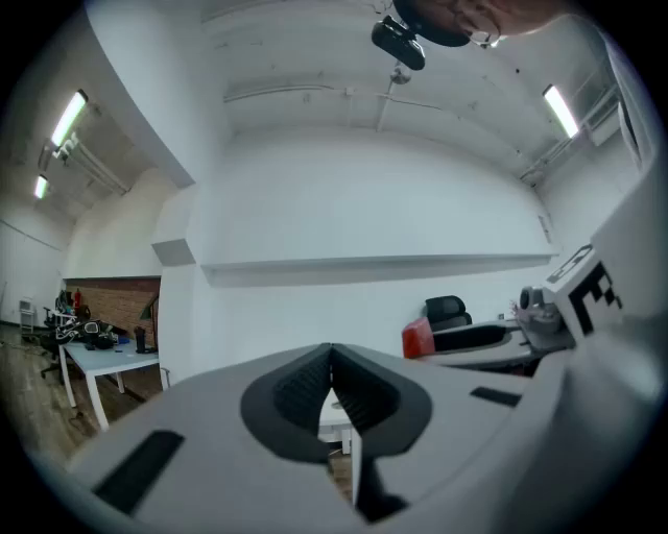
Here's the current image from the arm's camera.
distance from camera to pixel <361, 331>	1066 millimeters
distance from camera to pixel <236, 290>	1075 millimeters
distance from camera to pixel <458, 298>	1026 millimeters
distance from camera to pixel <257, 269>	1129 millimeters
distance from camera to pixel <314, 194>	1151 millimeters
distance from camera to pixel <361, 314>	1096 millimeters
